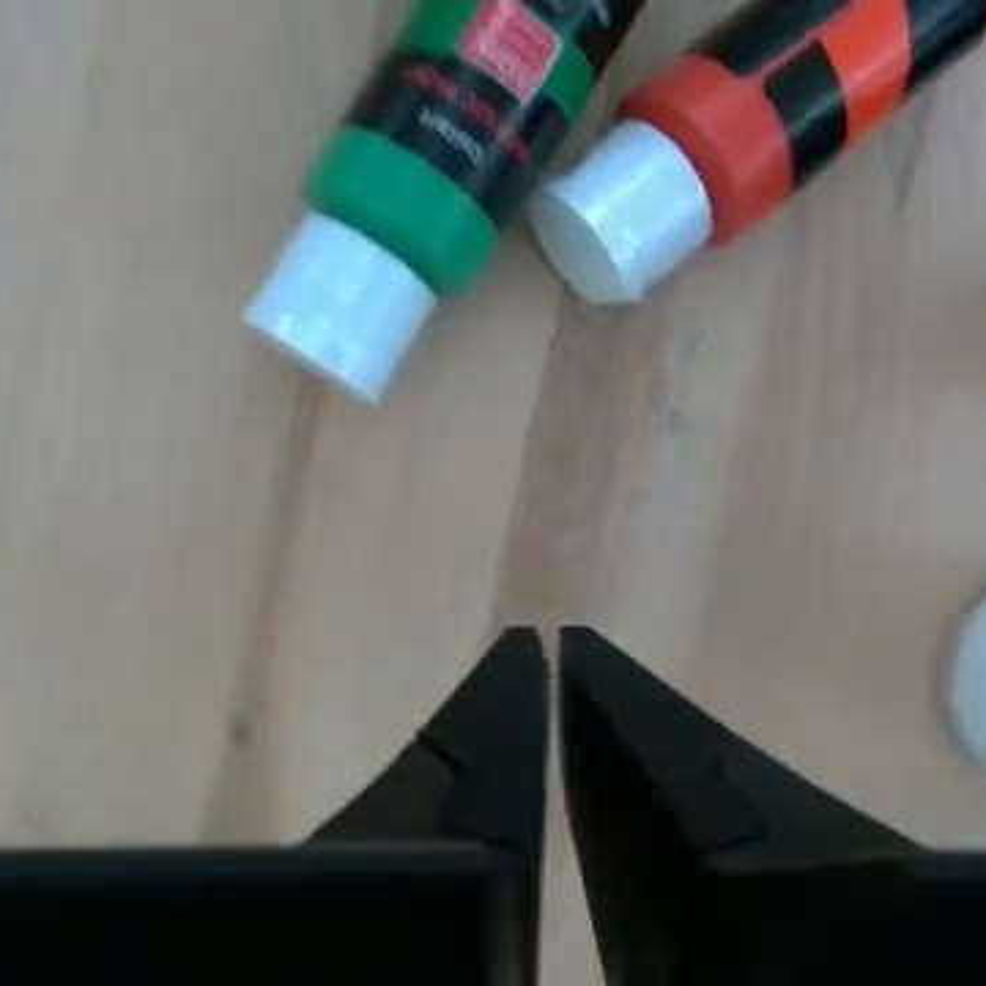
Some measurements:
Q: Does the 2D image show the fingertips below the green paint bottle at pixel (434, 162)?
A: Yes
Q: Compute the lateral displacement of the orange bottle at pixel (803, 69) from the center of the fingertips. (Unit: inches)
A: Right by 1.9 inches
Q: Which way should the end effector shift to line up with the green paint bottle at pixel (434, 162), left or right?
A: Left
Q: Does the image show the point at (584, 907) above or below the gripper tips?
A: Below
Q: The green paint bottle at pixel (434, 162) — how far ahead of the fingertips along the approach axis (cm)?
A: 5.4 centimetres
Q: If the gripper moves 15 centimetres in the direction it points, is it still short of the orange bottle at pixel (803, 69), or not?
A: No
